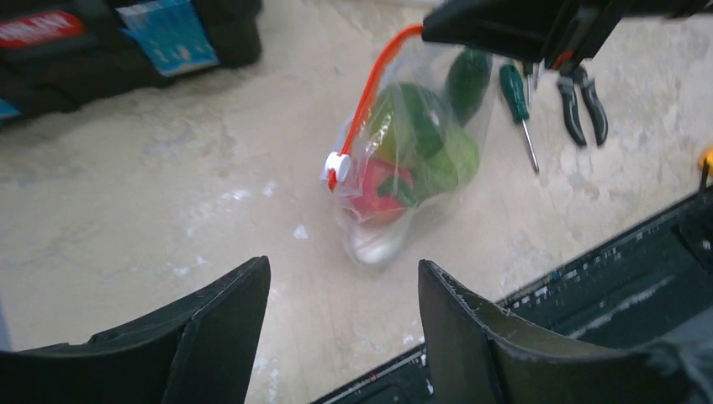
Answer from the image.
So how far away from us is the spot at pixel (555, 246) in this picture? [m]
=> 0.462 m.
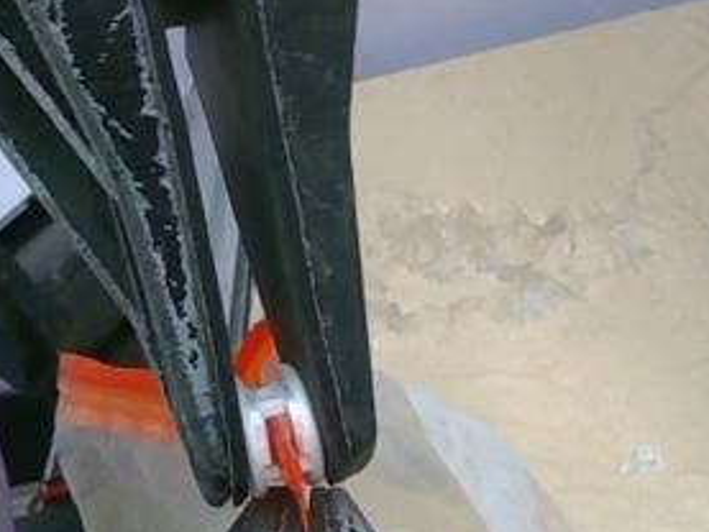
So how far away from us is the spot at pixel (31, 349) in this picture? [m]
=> 0.452 m.
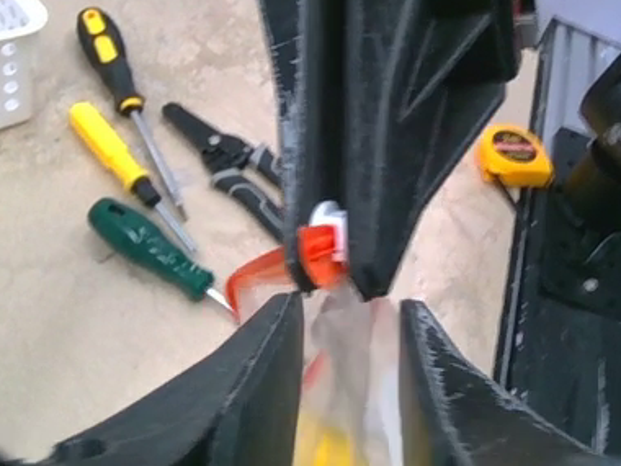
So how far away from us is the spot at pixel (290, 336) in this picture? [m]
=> 0.129 m.
